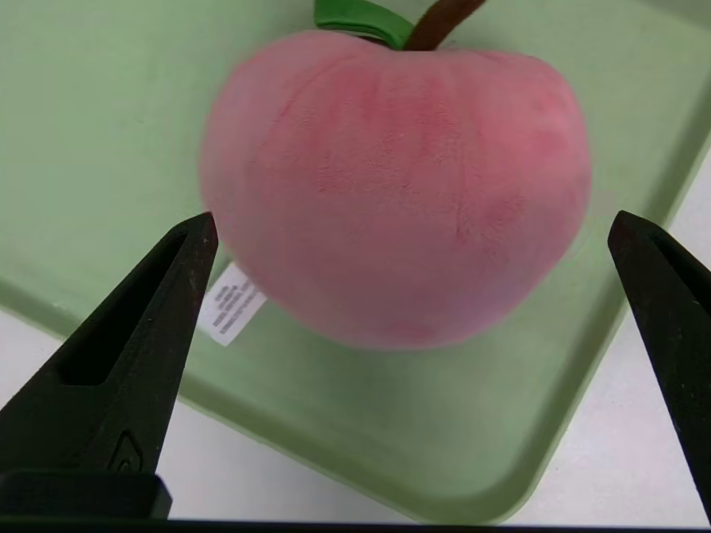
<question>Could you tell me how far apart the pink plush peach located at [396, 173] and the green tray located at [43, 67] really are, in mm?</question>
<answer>195 mm</answer>
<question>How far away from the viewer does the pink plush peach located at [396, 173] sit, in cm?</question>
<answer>12.8 cm</answer>
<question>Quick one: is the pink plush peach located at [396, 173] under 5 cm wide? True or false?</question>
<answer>false</answer>
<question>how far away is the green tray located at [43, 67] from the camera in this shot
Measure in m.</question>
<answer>0.230 m</answer>
